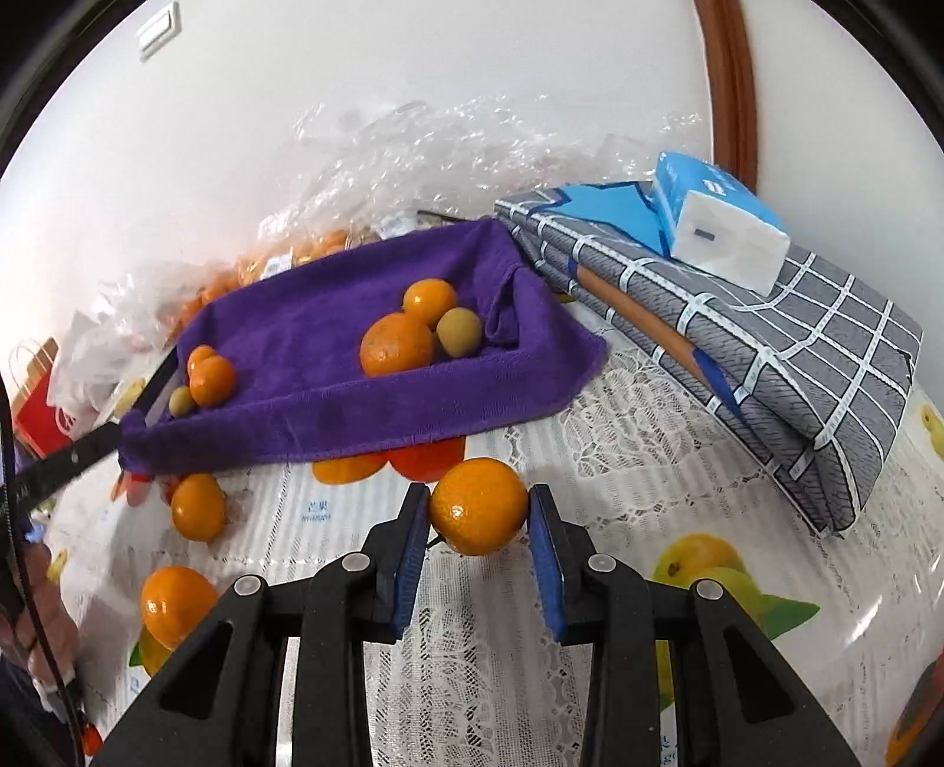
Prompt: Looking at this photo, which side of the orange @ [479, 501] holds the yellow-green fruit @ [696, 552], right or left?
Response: right

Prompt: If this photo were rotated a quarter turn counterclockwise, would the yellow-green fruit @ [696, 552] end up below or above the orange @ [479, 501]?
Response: above

